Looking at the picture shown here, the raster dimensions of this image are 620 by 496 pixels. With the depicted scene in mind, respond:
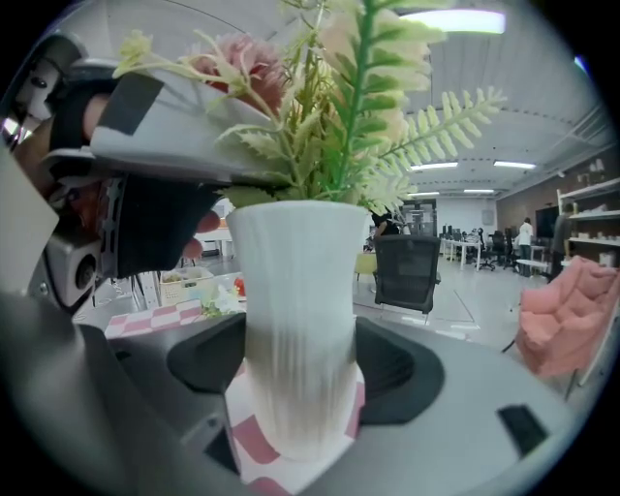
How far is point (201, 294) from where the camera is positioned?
1.939 ft

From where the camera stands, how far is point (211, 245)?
5.485 meters

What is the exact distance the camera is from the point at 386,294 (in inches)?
42.87

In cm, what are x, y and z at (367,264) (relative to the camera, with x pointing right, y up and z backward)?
(106.1, -30.0, -227.2)

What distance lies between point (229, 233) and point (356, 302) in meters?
1.961

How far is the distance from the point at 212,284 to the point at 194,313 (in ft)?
0.900

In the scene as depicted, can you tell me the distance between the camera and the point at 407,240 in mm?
890

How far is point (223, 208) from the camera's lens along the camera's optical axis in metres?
6.254

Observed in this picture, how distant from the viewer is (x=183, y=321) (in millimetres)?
326

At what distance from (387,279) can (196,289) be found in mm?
1293

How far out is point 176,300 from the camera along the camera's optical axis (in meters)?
0.523

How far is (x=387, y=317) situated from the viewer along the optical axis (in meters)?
1.510

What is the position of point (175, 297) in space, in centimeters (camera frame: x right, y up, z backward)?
(-57.8, -23.3, -52.1)

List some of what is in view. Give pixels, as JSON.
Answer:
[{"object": "white ribbed vase", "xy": [296, 319]}]
